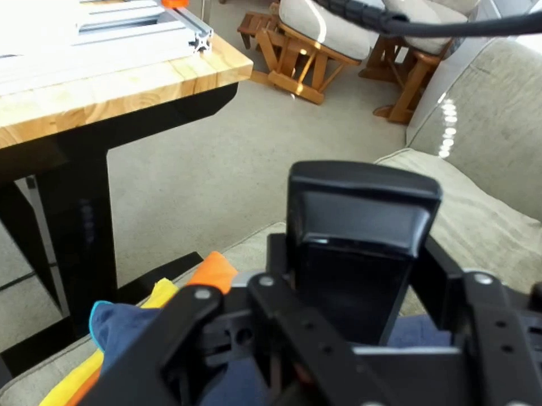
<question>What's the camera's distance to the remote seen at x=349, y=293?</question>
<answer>15 centimetres.</answer>
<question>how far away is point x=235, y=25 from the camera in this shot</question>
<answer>245 centimetres.</answer>
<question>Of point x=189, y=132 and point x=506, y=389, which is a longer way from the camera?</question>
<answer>Point x=189, y=132.</answer>
